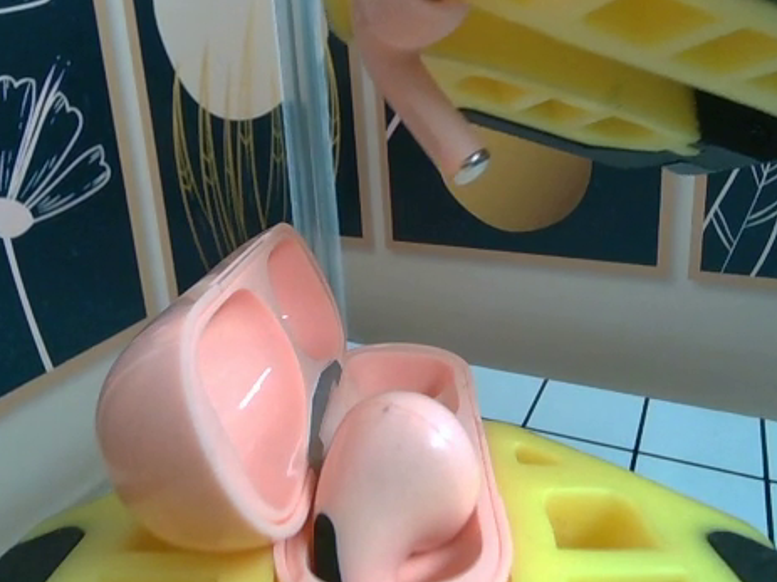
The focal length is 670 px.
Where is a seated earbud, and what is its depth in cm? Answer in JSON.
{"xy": [400, 472], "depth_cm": 5.8}
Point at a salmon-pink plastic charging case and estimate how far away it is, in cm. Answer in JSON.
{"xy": [207, 405], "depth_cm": 5.8}
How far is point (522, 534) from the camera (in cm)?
6.1
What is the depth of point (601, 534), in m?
0.07
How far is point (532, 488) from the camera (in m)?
0.07
